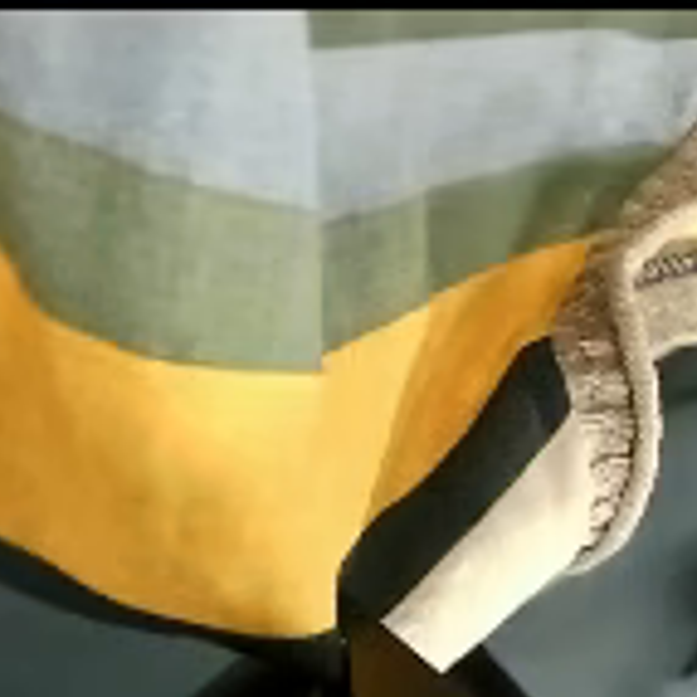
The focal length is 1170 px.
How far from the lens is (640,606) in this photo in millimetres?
438

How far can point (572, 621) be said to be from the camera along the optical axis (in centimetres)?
41.0

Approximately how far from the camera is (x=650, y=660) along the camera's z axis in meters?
0.481

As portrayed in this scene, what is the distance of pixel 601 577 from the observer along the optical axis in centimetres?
39.9

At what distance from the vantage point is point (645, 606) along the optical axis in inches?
17.33

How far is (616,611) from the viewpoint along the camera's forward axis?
42.7 cm

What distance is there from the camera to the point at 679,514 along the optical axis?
1.318ft
